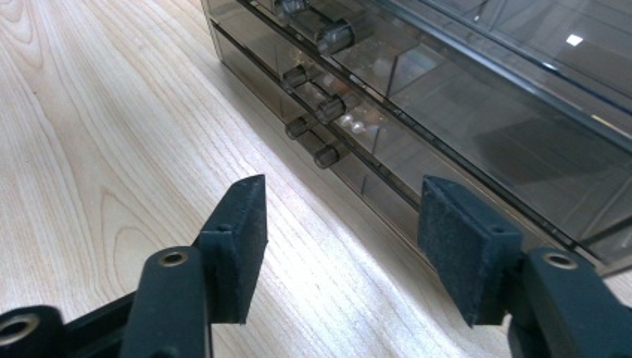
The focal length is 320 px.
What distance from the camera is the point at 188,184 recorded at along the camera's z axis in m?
0.185

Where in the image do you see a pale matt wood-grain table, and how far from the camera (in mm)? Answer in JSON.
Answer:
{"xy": [112, 140], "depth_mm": 204}

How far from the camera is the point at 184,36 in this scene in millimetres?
259

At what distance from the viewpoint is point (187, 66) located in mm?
239

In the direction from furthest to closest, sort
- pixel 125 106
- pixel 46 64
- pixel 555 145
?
pixel 46 64 > pixel 125 106 > pixel 555 145

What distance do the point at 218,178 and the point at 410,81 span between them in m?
0.124

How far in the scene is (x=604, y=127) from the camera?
0.193ft

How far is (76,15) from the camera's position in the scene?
0.919ft

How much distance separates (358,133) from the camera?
0.462 ft

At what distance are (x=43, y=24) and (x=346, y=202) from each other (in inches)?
11.96

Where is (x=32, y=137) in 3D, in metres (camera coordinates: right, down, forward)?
(-0.183, -0.027, 0.207)

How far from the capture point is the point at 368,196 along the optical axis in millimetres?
166

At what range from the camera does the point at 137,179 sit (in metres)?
0.188

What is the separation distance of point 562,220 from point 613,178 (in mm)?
28

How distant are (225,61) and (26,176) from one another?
0.142 meters

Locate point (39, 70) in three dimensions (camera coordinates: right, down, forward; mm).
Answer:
(-208, -82, 242)

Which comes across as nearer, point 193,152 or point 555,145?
point 555,145

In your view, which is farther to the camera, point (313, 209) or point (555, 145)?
point (313, 209)
